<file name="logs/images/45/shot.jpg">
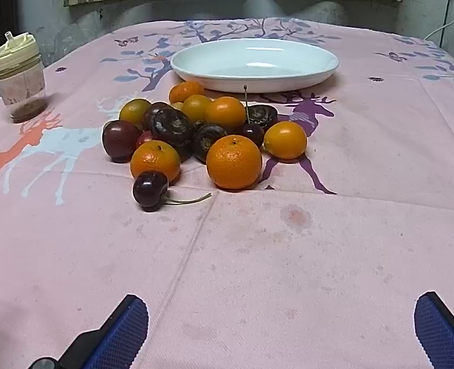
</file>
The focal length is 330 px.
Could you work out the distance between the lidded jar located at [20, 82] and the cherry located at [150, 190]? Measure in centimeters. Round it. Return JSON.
{"estimate_cm": 34}
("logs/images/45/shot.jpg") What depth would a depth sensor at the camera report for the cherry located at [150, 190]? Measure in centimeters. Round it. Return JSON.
{"estimate_cm": 24}
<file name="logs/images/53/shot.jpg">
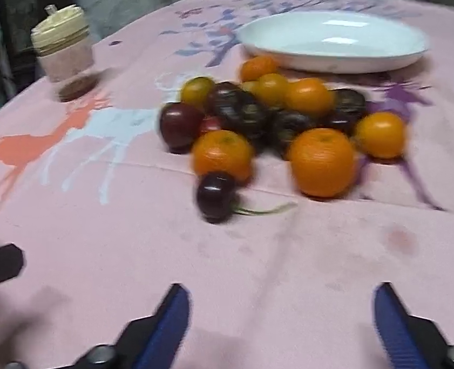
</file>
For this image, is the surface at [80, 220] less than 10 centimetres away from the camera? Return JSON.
{"estimate": false}
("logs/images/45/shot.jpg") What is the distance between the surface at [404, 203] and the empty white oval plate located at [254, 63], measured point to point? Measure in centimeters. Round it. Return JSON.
{"estimate_cm": 39}
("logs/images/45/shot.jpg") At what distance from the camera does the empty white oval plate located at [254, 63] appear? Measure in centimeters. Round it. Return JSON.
{"estimate_cm": 54}
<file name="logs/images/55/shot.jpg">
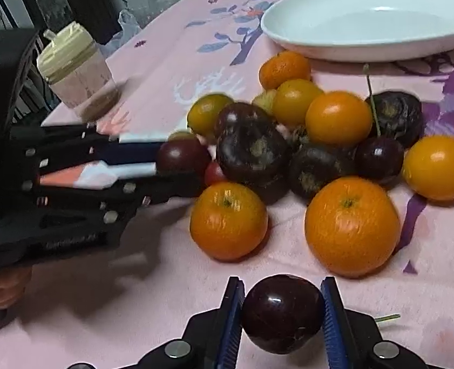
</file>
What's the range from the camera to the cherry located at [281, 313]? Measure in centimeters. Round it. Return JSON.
{"estimate_cm": 10}
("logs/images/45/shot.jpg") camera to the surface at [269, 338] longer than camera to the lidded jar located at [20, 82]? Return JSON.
{"estimate": false}
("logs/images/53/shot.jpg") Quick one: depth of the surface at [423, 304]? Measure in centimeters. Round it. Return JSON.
{"estimate_cm": 14}
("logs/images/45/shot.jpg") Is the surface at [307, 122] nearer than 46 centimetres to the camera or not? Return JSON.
{"estimate": true}
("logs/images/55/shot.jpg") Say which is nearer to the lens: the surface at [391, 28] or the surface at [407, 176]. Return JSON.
{"estimate": "surface at [407, 176]"}
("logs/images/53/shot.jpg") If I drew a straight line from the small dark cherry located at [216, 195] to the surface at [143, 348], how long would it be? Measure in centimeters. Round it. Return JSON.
{"estimate_cm": 12}
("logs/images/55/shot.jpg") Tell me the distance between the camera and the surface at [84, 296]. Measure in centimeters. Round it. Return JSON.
{"estimate_cm": 21}
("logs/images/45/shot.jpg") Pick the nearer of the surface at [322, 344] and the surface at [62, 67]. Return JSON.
{"estimate": "surface at [322, 344]"}
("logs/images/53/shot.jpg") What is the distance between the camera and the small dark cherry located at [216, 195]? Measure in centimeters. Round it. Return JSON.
{"estimate_cm": 19}
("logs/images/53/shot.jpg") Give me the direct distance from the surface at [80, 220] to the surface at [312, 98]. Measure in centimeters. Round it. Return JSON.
{"estimate_cm": 20}
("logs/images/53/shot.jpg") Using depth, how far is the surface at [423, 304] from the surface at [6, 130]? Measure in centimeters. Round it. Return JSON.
{"estimate_cm": 51}
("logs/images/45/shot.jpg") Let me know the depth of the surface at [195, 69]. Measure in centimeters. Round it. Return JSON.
{"estimate_cm": 53}
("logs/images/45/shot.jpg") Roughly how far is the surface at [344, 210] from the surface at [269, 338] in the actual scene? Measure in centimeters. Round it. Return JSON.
{"estimate_cm": 12}
